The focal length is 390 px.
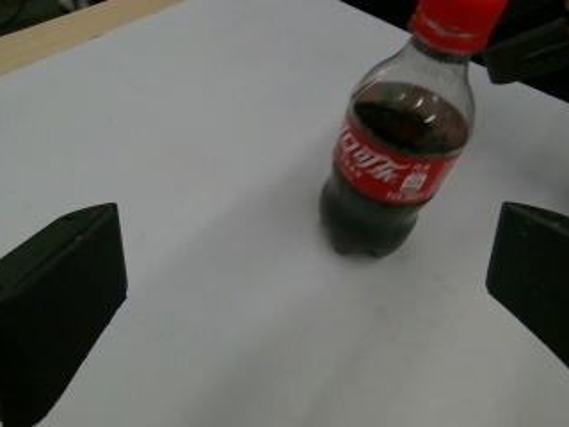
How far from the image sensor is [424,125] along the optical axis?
18.6 cm

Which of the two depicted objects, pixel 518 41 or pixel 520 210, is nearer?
pixel 520 210

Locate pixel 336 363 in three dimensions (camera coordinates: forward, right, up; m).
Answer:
(0.215, 0.029, -0.084)

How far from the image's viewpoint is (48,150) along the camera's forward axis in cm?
28.4

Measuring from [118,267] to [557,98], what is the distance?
18.46 inches

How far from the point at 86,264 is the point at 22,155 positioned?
25.8 cm

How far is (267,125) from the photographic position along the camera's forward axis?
1.073 feet

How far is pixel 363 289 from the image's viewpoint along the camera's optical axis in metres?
0.245

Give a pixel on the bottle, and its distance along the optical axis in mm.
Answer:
(397, 168), 195 mm

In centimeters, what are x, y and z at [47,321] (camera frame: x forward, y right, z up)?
(6.6, -4.1, -1.9)

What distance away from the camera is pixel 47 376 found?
6.6cm

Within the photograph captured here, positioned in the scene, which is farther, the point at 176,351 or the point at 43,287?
the point at 176,351

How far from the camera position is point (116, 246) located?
88 mm

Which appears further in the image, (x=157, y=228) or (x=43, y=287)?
(x=157, y=228)

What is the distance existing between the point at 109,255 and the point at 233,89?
0.292 m

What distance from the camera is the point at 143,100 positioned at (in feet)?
1.079

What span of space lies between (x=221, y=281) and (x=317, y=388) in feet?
0.271

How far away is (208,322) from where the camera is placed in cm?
22.1
